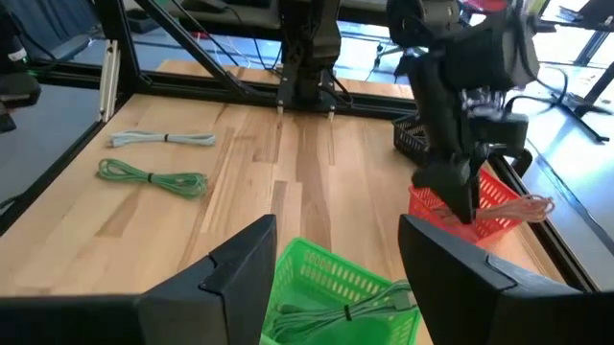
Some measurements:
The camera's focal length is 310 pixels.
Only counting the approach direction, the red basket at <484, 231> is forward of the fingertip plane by two hundred seventy-four millimetres.
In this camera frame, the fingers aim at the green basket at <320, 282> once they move down.
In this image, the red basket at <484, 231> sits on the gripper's right.
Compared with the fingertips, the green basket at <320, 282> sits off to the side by one millimetre to the left.
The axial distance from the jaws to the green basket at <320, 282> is one hundred ninety-eight millimetres.
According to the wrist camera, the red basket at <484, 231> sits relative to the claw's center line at one hundred sixty-eight millimetres down.
